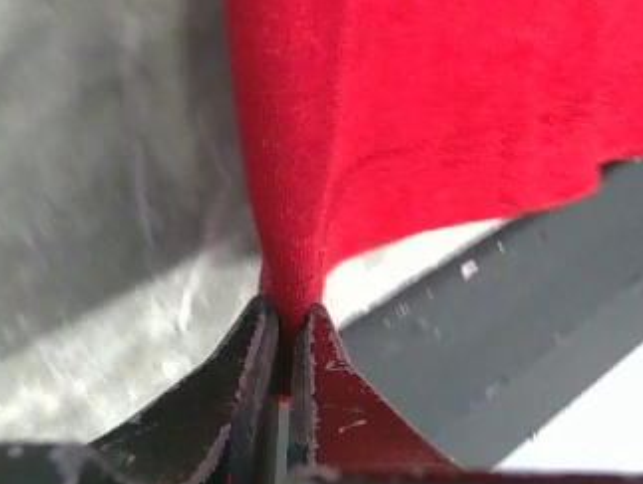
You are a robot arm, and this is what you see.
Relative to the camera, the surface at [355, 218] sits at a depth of 192 mm.
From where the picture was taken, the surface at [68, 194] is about 140 mm away.
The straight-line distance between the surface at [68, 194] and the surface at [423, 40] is 86 mm.
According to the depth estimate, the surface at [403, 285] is 219 mm from the camera.
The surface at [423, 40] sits 177 mm from the camera.
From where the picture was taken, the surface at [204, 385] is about 99 mm away.
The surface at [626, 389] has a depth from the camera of 368 mm.
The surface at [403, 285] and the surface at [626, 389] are 200 mm apart.
